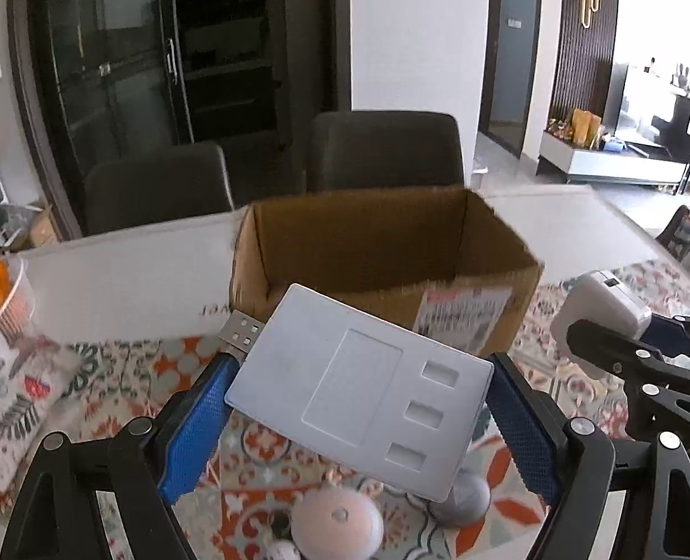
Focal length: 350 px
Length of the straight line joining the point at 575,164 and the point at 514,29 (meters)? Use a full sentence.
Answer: The 3D distance between the point at 575,164 and the point at 514,29 comes to 1.93 m.
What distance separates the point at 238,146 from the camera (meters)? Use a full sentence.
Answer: The depth of the point at 238,146 is 2.93 m.
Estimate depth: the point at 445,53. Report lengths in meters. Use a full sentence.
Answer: Looking through the camera, the point at 445,53 is about 1.17 m away.
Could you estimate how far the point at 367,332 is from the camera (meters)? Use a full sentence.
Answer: The photo places the point at 367,332 at a depth of 0.11 m.
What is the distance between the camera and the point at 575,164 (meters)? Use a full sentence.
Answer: Looking through the camera, the point at 575,164 is about 2.00 m away.
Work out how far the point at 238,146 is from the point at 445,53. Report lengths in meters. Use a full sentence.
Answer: The real-world distance between the point at 238,146 and the point at 445,53 is approximately 2.28 m.
